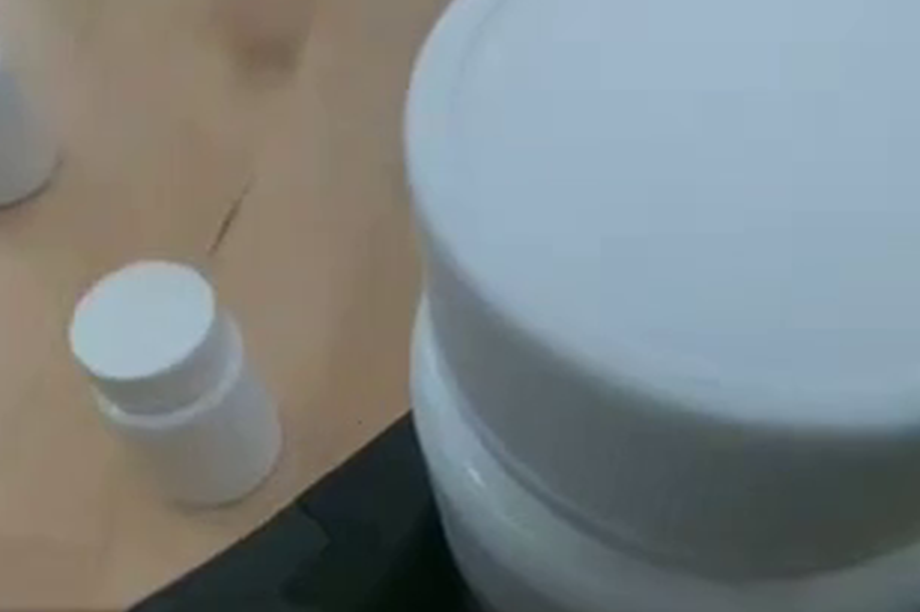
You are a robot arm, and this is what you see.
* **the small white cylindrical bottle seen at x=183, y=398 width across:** 3.7cm
